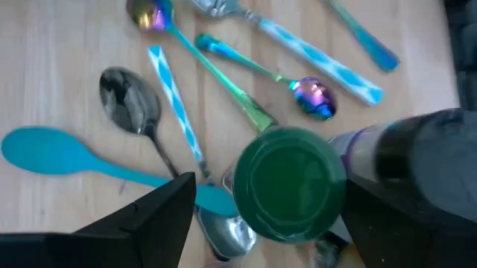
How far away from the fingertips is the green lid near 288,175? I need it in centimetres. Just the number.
2.2
